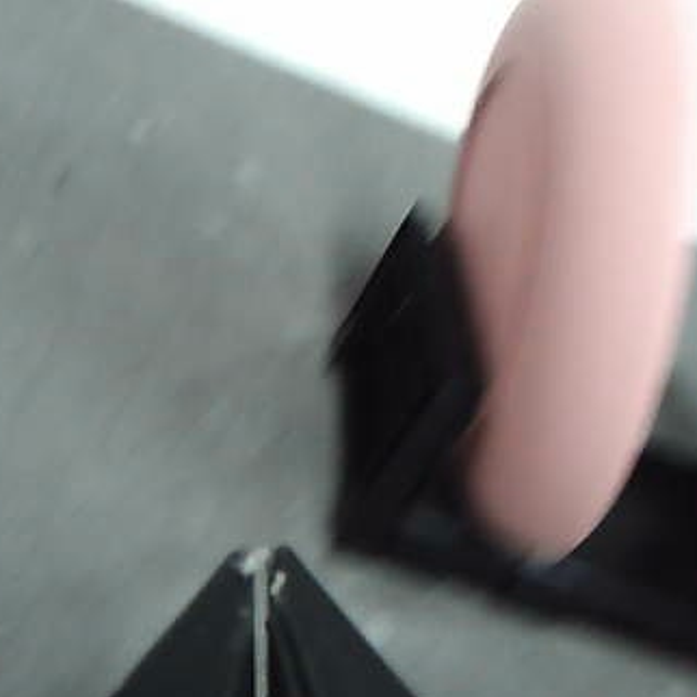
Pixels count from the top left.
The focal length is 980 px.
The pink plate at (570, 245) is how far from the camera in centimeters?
Approximately 26.5cm
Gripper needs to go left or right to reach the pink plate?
Right
